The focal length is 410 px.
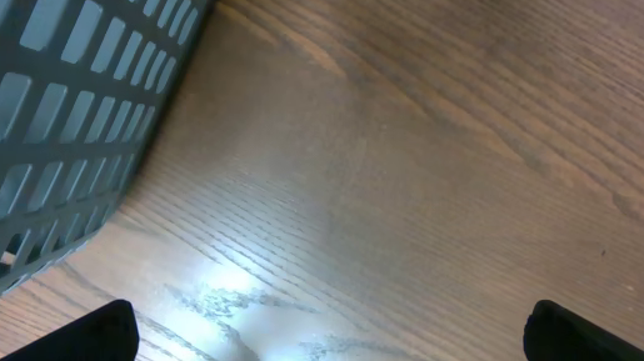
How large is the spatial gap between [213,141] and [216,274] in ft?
0.362

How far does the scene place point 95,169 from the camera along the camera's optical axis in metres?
0.238

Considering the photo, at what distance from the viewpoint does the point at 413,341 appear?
0.342 meters

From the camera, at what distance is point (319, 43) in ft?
1.078

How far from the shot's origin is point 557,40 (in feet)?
1.068

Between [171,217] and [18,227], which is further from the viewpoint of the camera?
[171,217]

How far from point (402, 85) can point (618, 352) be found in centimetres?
28.5

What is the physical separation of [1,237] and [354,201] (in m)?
0.230

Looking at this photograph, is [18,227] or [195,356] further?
[195,356]

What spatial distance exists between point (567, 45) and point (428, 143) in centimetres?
13.9

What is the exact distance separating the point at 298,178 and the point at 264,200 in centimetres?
3.4

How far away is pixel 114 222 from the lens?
0.340 m

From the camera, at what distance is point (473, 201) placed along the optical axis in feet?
1.095

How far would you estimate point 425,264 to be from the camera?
0.338 metres

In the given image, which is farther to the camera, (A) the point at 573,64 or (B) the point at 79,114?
(A) the point at 573,64

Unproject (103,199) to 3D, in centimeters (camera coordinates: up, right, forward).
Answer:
(-1.3, -14.7, 27.4)

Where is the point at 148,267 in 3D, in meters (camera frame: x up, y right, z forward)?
(-0.073, -0.146, 0.342)

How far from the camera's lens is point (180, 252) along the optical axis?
34.1 centimetres

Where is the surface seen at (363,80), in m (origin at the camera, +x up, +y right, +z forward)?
(0.081, 0.034, 0.330)

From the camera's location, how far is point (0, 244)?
17.8 centimetres
